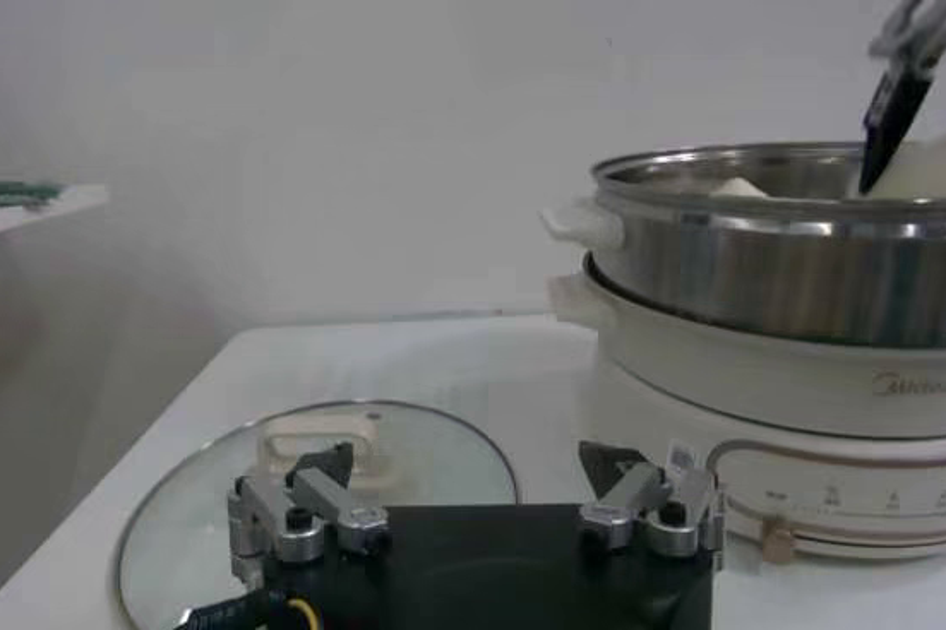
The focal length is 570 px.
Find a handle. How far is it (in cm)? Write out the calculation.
Position in the image: (580, 223)
Edge pixels: (544, 224), (622, 224)
Size in the image = 622 - 544 = 78 px
Real size ≈ 5.2 cm
Depth = focal length · real size / size in the image = 570 · 5.2 / 78 = 38.0 cm
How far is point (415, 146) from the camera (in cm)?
66.9
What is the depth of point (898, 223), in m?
0.256
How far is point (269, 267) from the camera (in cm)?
73.2
